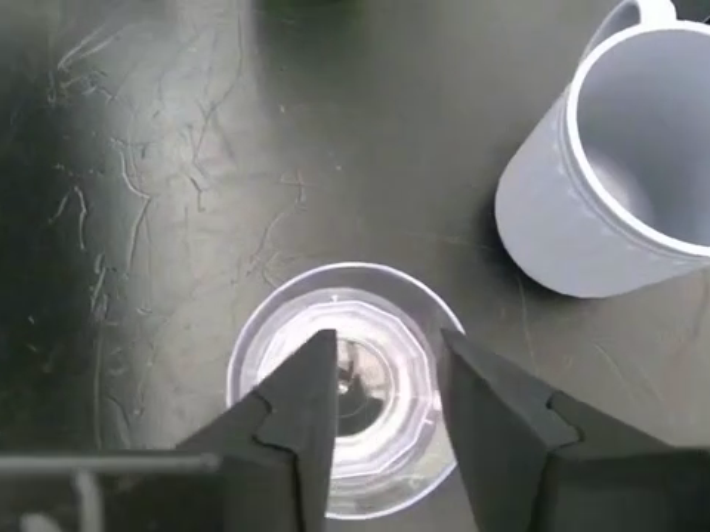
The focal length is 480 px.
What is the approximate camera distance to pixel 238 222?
0.232 meters

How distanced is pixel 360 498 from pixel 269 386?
0.146 metres

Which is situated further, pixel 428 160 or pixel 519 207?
pixel 428 160

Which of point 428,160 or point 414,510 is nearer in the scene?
point 414,510

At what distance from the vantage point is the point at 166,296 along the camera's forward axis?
220mm

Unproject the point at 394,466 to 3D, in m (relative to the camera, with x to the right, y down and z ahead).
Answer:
(0.016, 0.084, 0.200)

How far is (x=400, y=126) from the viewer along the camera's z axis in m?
0.253

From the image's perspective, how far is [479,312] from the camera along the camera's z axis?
23.0 centimetres

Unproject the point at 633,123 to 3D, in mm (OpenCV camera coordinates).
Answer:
(122, -63, 212)

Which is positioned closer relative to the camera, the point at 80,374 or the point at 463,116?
the point at 80,374

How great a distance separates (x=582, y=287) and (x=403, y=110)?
0.415 feet

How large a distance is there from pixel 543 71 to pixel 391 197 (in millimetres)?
118

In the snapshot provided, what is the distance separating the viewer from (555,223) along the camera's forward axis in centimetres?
18.3

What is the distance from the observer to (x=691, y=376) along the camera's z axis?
0.230 meters

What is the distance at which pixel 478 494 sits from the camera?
8.3 centimetres

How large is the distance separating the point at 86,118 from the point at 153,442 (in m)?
0.163

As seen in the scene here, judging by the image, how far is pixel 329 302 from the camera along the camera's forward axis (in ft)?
0.723
